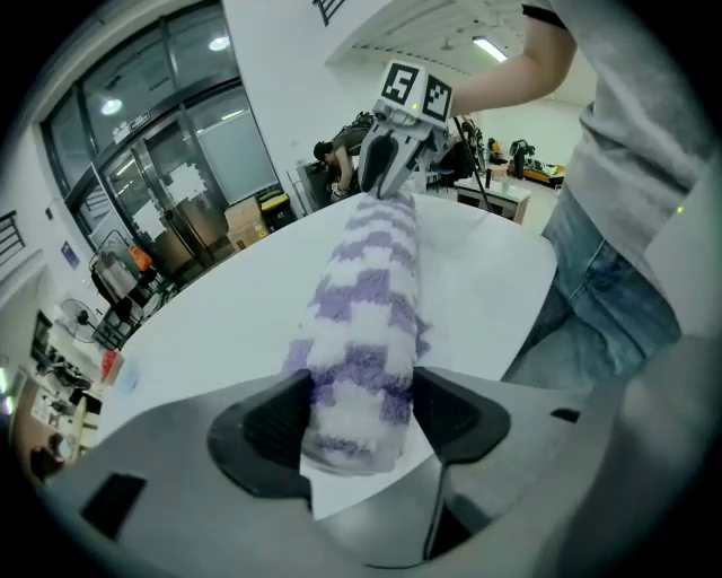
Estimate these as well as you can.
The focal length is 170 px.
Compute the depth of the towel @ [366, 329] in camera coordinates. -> 11.8 cm.
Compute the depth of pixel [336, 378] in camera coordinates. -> 10.2 cm.
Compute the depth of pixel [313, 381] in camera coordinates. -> 10.4 cm.
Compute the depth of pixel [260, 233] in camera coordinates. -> 216.1 cm.
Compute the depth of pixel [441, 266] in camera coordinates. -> 23.1 cm.
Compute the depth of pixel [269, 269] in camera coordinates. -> 32.2 cm.
